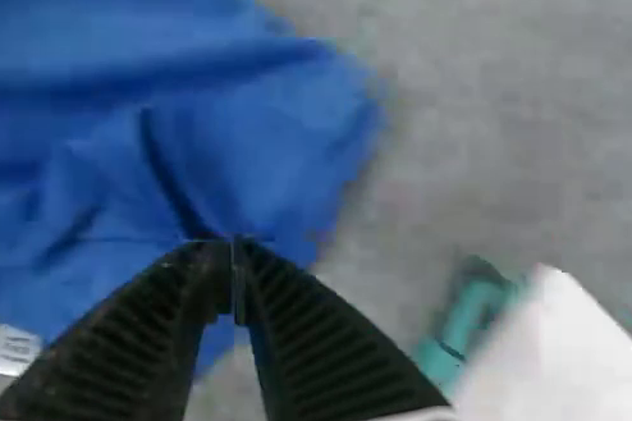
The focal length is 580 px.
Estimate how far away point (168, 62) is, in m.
0.209
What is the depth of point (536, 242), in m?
0.256
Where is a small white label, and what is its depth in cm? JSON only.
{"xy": [14, 347], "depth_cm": 21.6}
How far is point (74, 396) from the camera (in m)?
0.085
